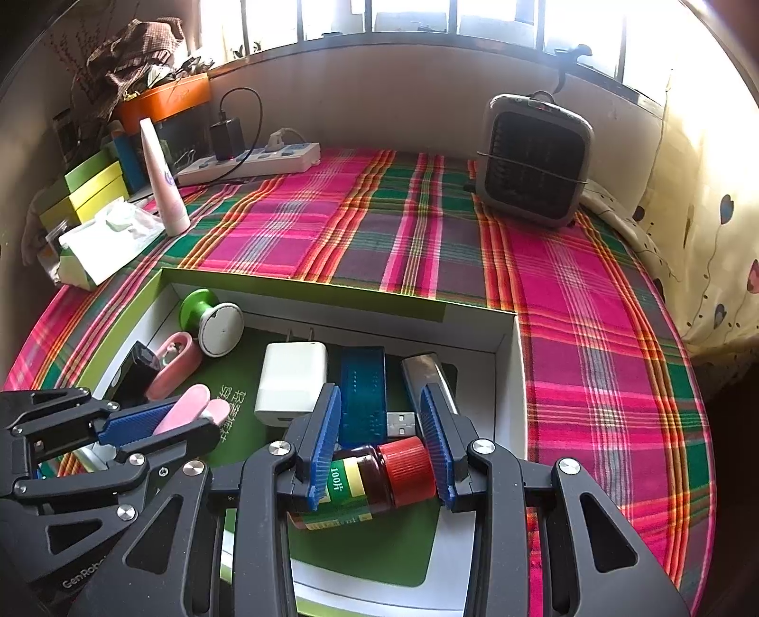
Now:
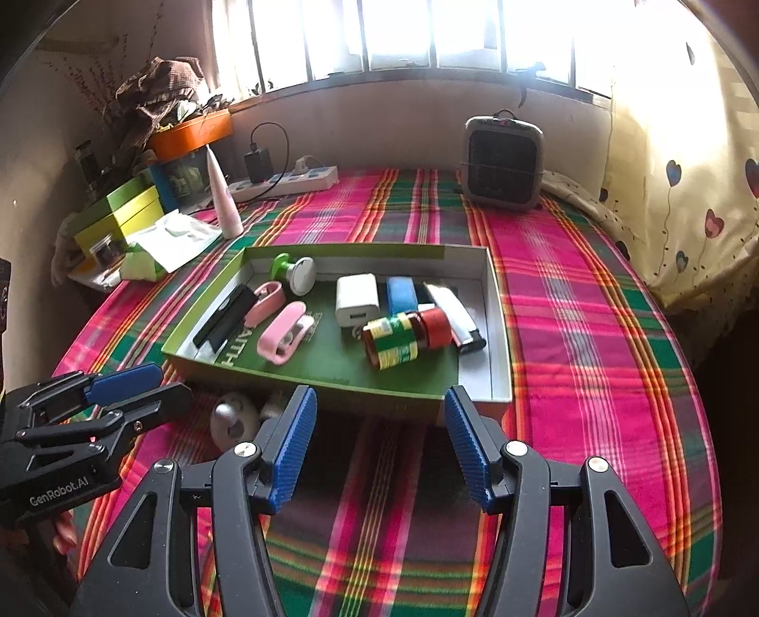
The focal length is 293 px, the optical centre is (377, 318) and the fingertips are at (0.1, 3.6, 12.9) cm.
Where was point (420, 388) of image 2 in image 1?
[370, 567]
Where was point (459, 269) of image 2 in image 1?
[464, 337]
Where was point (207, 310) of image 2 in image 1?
[119, 352]
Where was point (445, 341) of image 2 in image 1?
[421, 498]
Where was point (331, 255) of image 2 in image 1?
[271, 294]
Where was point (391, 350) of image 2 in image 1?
[325, 521]
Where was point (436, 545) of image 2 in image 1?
out of view
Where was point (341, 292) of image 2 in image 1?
[267, 376]
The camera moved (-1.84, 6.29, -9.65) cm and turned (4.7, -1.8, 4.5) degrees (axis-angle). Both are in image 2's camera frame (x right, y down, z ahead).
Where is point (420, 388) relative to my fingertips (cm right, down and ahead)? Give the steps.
Match in image 1: (370, 567)
Lens distortion: too large to triangulate
Depth: about 18.3 cm
Right of the camera: about 2.8 cm
Down from the camera: about 4.5 cm
Offset = (right, down, depth) - fingertips = (2.8, 4.5, 18.3) - (0.1, 3.6, 12.9) = (2.7, 0.9, 5.4) cm
Is that point where the fingertips would close? no
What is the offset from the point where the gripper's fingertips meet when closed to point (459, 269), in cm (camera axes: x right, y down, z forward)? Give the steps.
Match in image 1: (464, 337)
Lens distortion: small
With the camera's turn undone = (464, 337) rotated by (-4.7, 1.8, -4.5) degrees = (477, 354)
Parallax in y = 354 - 269 = 85 px
Pixels from centre = 354 - 318 = 36 px
Depth = (focal length * move down - pixels from centre * move ahead) / parallax = (293 * 6.29 - 36 * (-9.65)) / 85 = (1842.97 - (-347.4)) / 85 = 2190.37 / 85 = 25.8 cm
Right of the camera: about 7.5 cm
Down from the camera: about -4.5 cm
Offset = (right, down, depth) - fingertips = (7.5, -4.5, 25.8) - (0.1, 3.6, 12.9) = (7.4, -8.1, 12.9) cm
Is that point where the fingertips would close? no
